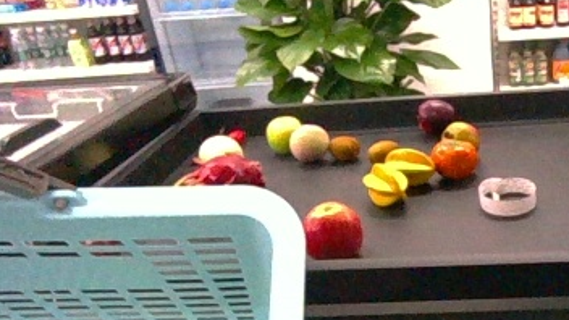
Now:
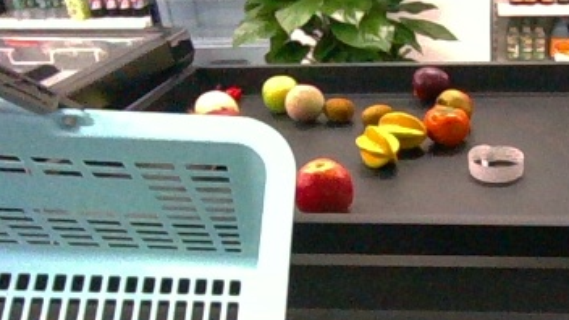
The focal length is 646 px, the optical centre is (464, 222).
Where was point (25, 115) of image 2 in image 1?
[14, 201]
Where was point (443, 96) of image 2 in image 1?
[450, 129]
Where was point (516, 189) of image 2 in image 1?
[530, 223]
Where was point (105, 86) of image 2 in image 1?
[107, 137]
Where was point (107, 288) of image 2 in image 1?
out of view
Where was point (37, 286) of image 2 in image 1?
out of view
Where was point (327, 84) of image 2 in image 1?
[331, 122]
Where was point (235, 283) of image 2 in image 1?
out of view
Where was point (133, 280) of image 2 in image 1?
out of view
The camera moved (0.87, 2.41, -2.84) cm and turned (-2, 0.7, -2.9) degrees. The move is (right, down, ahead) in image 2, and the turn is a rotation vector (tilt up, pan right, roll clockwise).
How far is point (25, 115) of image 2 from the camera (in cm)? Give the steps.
Same point in image 1: (14, 201)
Lens distortion: too large to triangulate
Estimated depth ≈ 34.0 cm
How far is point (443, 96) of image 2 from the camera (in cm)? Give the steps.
Same point in image 1: (450, 129)
Lens distortion: small
With the camera's turn undone = (450, 129) rotated by (2, -0.7, 2.9) degrees = (447, 105)
Disparity in y = 105 - 96 = 9 px, too small to triangulate
Estimated depth ≈ 133.5 cm
